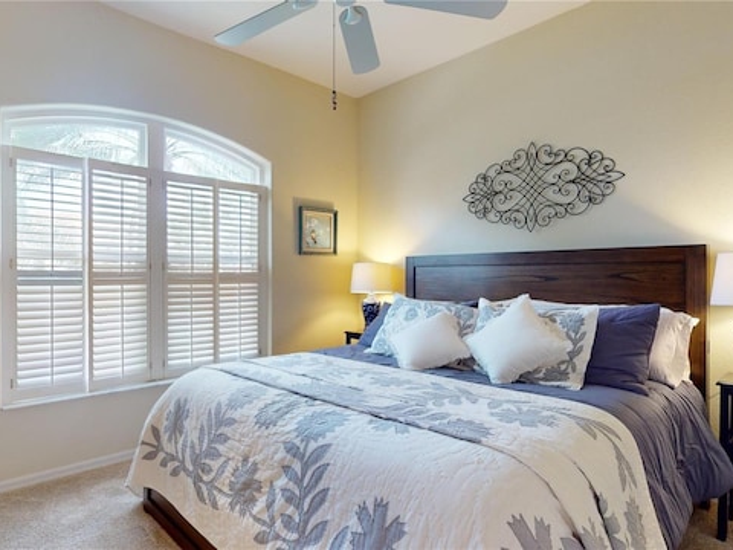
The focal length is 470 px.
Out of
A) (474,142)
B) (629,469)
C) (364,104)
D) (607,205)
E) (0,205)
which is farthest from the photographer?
(364,104)

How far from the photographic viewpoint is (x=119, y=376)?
9.98 feet

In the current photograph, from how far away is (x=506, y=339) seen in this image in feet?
7.45

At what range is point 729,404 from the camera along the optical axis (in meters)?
2.39

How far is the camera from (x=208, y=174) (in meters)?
3.54

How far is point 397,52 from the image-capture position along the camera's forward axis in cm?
364

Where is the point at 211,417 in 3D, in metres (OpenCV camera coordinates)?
(-0.67, 0.62, 1.97)

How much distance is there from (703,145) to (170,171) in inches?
131

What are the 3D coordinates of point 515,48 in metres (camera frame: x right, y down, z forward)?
(1.07, -1.64, 3.43)

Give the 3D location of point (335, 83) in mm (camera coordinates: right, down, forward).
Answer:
(-291, -1731, 4193)

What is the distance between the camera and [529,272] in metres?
3.28

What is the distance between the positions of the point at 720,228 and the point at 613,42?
1.29 meters

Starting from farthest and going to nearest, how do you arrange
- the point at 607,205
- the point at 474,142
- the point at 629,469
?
1. the point at 474,142
2. the point at 607,205
3. the point at 629,469

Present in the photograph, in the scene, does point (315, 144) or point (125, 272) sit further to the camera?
point (315, 144)

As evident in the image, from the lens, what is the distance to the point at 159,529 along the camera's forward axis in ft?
7.17

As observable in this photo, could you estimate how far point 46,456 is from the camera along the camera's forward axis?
2716 millimetres

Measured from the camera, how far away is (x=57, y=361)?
2769mm

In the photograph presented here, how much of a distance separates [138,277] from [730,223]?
3.55m

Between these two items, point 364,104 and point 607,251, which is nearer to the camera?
point 607,251

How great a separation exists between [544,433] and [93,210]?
284 centimetres

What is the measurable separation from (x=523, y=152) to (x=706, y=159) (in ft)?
3.49

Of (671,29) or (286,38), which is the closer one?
(671,29)

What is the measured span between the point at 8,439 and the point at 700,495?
11.7 ft
